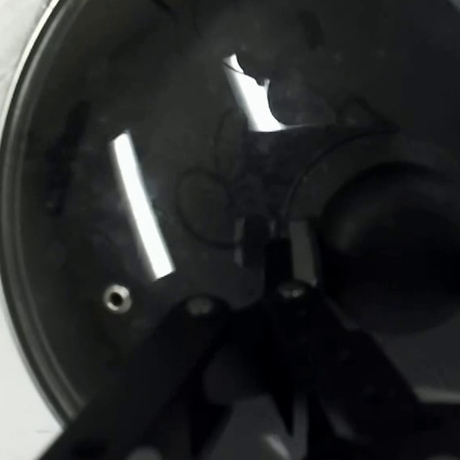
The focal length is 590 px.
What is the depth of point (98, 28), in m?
0.201
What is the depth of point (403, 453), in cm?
7.5
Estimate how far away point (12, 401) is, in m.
0.326
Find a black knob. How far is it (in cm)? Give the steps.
Location: (402, 211)
Edge pixels: (397, 172), (415, 332)
Size in pixels = √((415 - 397)² + (332 - 172)²) = 161 px
Actual size ≈ 4.4 cm
Depth = focal length · actual size / size in pixels = 590 · 4.4 / 161 = 16.1 cm
